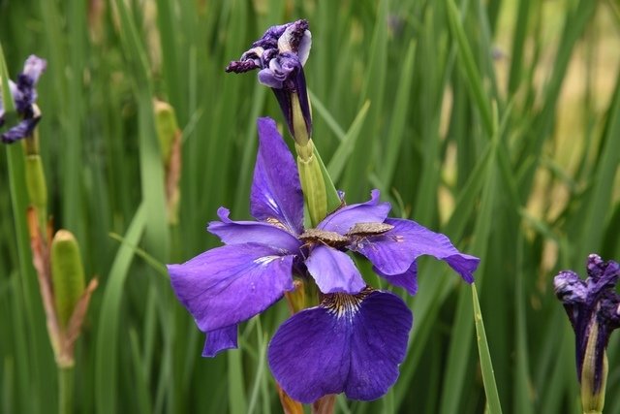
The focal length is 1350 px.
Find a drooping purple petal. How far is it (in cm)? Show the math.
Pixel: (341, 347)
Edge pixels: (271, 370), (411, 322)
Size in the image = √((411 - 271)² + (370 - 322)²) = 148 px
Real size ≈ 4.3 cm
Distance = focal length · real size / size in the image = 1350 · 4.3 / 148 = 39.2 cm
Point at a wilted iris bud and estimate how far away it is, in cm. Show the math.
Pixel: (283, 72)
Edge pixels: (270, 27), (303, 144)
Size in the image = √((303 - 270)² + (144 - 27)²) = 122 px
Real size ≈ 3.7 cm
Distance = focal length · real size / size in the image = 1350 · 3.7 / 122 = 40.9 cm
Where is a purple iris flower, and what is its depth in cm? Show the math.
Pixel: (319, 255)
Edge pixels: (208, 226), (406, 331)
Size in the image = √((406 - 208)² + (331 - 226)²) = 224 px
Real size ≈ 6.5 cm
Distance = focal length · real size / size in the image = 1350 · 6.5 / 224 = 39.2 cm
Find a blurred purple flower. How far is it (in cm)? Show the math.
Pixel: (591, 311)
Edge pixels: (591, 254), (595, 393)
Size in the image = √((595 - 591)² + (393 - 254)²) = 139 px
Real size ≈ 4.2 cm
Distance = focal length · real size / size in the image = 1350 · 4.2 / 139 = 40.8 cm
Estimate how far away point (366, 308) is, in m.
0.397
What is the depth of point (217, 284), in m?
0.387
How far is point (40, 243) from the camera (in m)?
0.555
